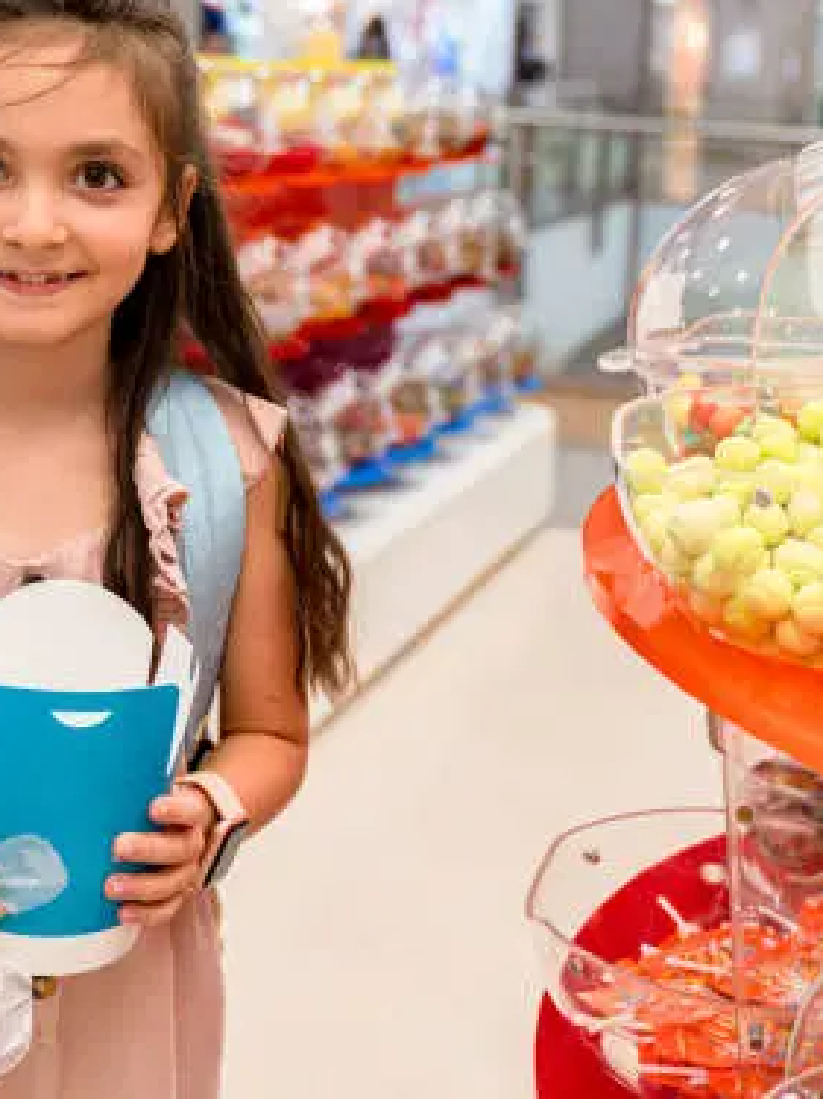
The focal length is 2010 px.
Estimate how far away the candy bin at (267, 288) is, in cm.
535.2
